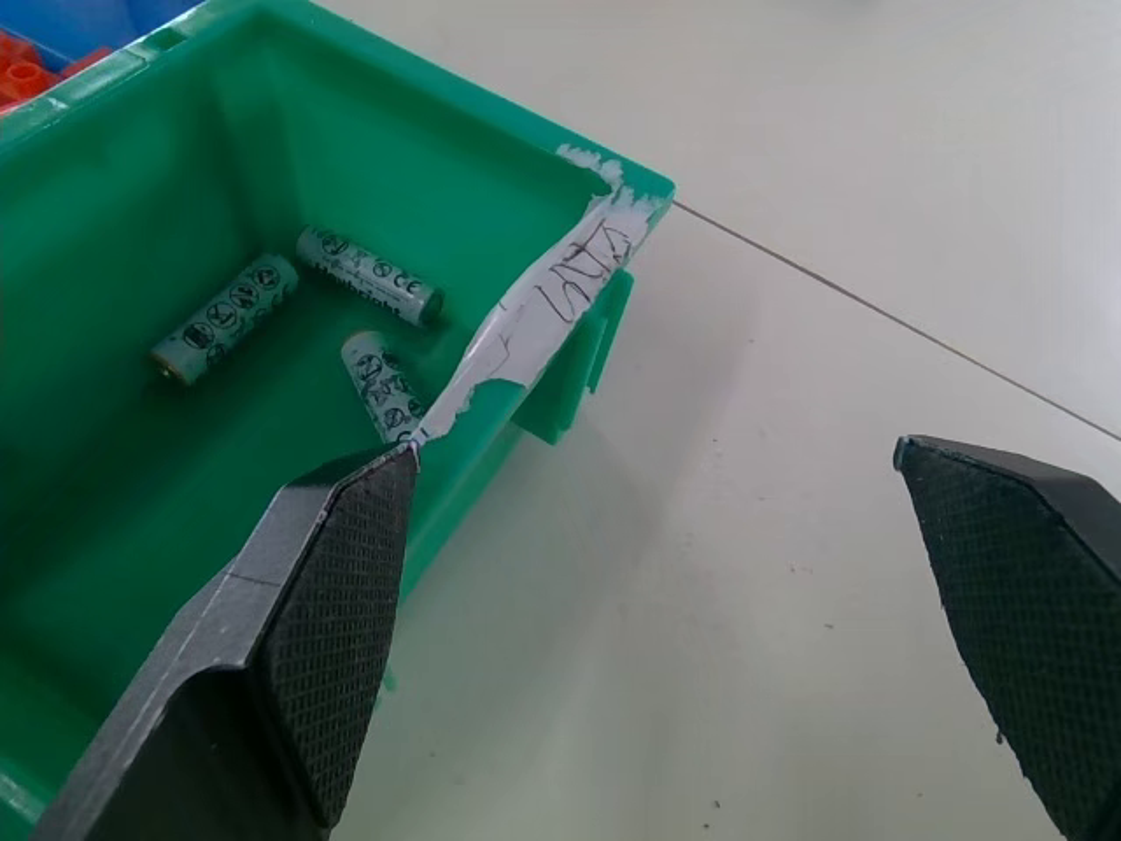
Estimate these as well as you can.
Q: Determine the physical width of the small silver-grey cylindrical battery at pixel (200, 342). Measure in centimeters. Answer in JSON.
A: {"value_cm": 1.5}
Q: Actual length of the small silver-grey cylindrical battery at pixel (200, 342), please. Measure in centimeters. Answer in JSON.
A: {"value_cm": 5.3}
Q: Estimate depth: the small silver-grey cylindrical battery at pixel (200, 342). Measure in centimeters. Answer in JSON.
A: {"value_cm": 20.7}
